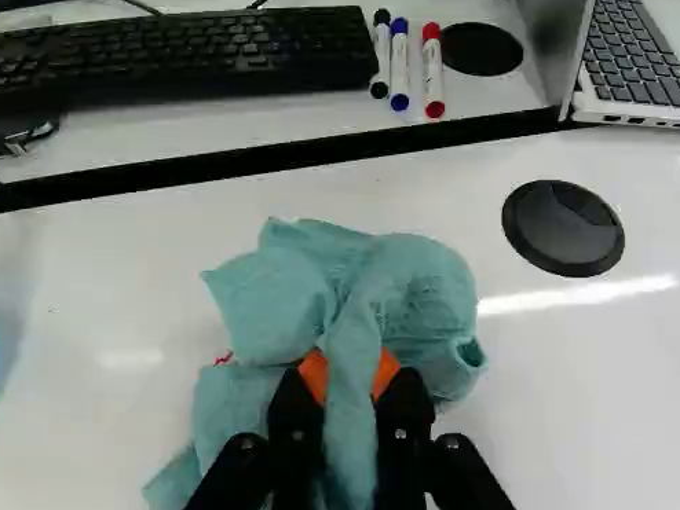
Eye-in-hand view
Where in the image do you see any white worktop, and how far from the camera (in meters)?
column 610, row 484, 0.183 metres
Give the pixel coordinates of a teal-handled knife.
not visible
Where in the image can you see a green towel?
column 410, row 285
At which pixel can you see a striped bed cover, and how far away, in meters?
not in view
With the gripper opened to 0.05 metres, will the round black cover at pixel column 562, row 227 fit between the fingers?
no
